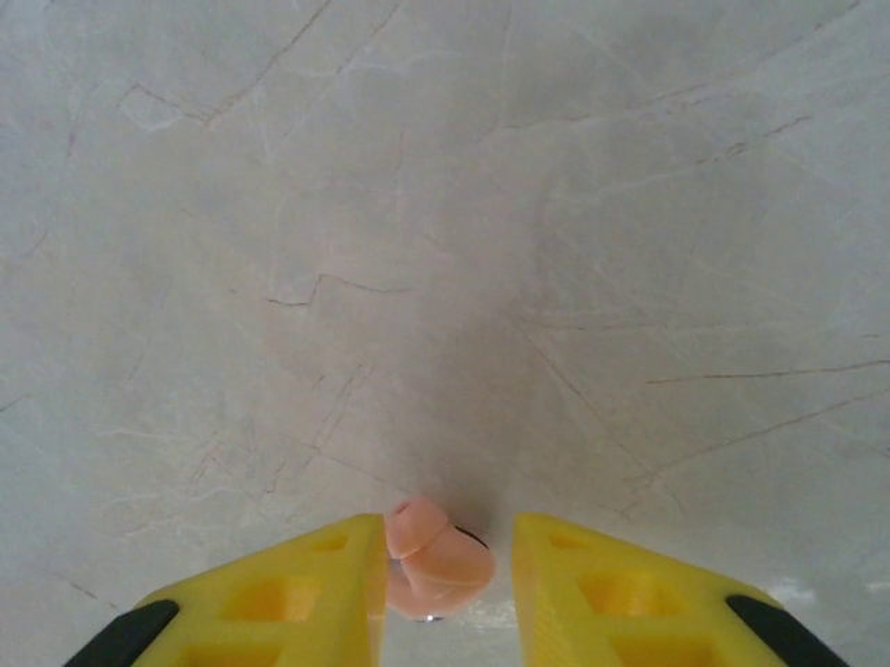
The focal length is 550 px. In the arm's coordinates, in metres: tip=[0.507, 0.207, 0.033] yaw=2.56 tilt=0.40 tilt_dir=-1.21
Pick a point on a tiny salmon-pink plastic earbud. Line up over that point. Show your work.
Tiny salmon-pink plastic earbud: at (442, 570)
Going straight down, the gripper lands at: (472, 498)
Offset right in the picture ≈ -0.003 m
Offset up in the picture ≈ -0.009 m
Picture right, in the arm's axes = (cos(yaw), sin(yaw)) = (cos(2.56), sin(2.56)) = (-0.836, 0.549)
Picture up, in the arm's axes = (-sin(yaw), cos(yaw)) = (-0.549, -0.836)
Move = offset right · picture right + offset up · picture up = -0.003 · (-0.836, 0.549) + (-0.009) · (-0.549, -0.836) = (0.007, 0.006) m
Goal = tip + move = (0.507, 0.207) + (0.007, 0.006) = (0.514, 0.213) m
Distance to move = √(0.007² + 0.006²) = 0.009 m
Lined up already (within 0.02 m)? 0.009 < 0.02, so yes
